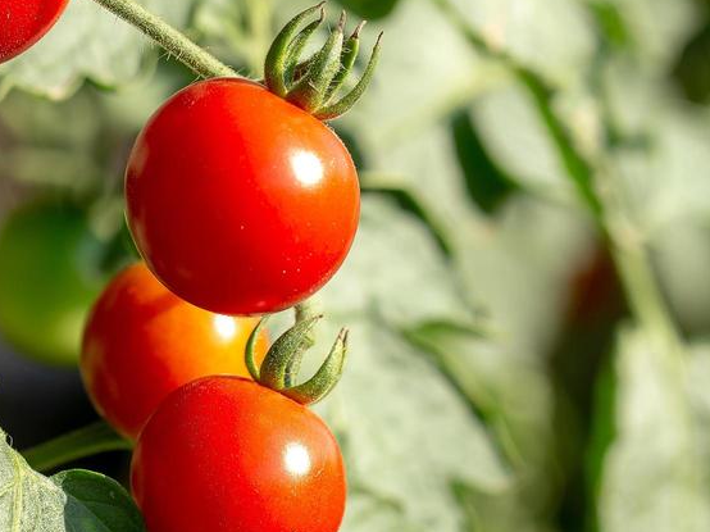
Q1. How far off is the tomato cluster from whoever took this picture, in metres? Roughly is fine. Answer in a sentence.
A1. The tomato cluster has a depth from the camera of 0.24 meters.

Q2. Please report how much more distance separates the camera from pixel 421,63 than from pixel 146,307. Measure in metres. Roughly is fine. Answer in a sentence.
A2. The offset in depth of pixel 421,63 relative to pixel 146,307 is 0.06 meters.

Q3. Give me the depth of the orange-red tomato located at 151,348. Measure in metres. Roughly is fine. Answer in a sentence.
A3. Seen from the camera, the orange-red tomato located at 151,348 lies at a depth of 0.27 meters.

